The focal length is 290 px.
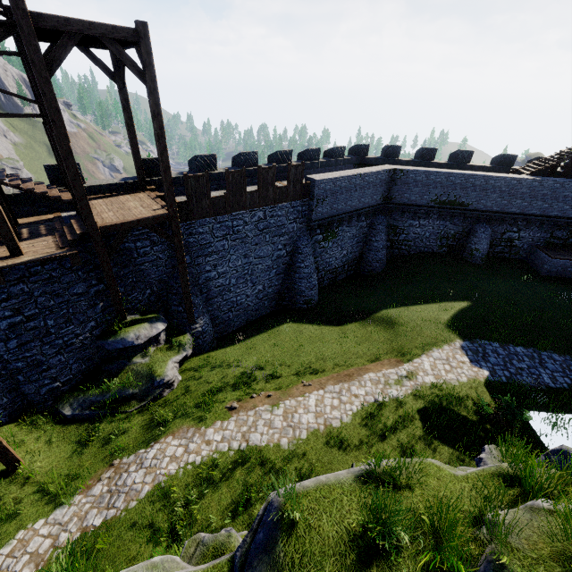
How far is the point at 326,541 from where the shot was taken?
15.4 ft

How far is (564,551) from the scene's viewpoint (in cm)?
416

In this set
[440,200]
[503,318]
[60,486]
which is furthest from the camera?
[440,200]

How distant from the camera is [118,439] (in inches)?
437

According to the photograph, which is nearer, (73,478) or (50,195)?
(73,478)

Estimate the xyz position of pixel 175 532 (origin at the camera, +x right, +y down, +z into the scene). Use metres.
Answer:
(-3.14, 7.02, 8.15)

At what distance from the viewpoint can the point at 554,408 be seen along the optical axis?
1220 cm

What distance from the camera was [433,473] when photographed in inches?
233

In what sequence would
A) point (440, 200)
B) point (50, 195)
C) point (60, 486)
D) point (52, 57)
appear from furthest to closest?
point (440, 200), point (50, 195), point (60, 486), point (52, 57)

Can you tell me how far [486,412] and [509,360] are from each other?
461cm

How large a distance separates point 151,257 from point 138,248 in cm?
78

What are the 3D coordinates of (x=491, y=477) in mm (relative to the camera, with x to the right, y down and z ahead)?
(4127, 3857, 5754)

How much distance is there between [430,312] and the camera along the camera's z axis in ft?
59.8

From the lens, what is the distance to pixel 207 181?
1342 centimetres

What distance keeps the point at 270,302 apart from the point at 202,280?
5.96 m

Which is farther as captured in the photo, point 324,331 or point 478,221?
point 478,221

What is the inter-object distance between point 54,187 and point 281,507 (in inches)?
561

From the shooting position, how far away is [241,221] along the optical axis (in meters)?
15.7

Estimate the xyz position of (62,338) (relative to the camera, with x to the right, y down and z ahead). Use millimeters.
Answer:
(-8739, 2041, 11164)

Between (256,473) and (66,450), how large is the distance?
7243 millimetres

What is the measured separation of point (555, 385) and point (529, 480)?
36.8 feet

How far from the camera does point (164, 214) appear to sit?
38.7 ft

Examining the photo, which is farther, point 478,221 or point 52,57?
point 478,221
